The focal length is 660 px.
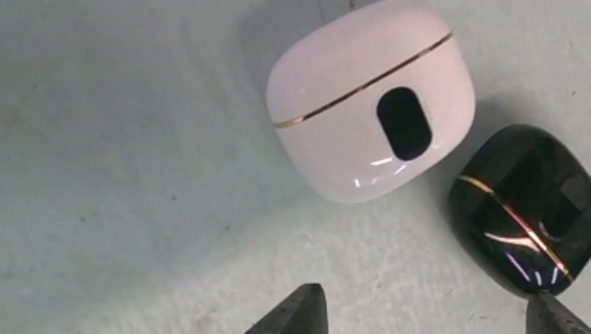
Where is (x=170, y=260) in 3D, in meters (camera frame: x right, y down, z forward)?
(-0.031, 0.024, 0.178)

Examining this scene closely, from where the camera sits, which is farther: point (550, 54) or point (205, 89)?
point (550, 54)

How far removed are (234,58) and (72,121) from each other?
4.1cm

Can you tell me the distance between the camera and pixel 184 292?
0.180 m

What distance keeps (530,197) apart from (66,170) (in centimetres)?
12.1

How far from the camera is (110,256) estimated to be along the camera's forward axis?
0.174 metres

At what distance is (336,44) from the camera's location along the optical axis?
0.162 m

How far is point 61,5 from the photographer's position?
16.5 centimetres

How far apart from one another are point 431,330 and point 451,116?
7.3 centimetres

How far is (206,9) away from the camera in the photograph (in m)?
0.174

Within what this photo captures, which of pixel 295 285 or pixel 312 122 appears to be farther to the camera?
pixel 295 285

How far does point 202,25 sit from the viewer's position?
6.83 inches

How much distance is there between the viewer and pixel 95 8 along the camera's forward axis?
167mm

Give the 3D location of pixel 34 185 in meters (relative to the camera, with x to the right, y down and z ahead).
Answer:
(-0.059, 0.005, 0.167)

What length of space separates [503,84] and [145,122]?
0.344ft

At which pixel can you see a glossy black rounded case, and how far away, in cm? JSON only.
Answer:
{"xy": [529, 208], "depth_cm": 18.1}

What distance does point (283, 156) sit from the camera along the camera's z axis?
0.183m
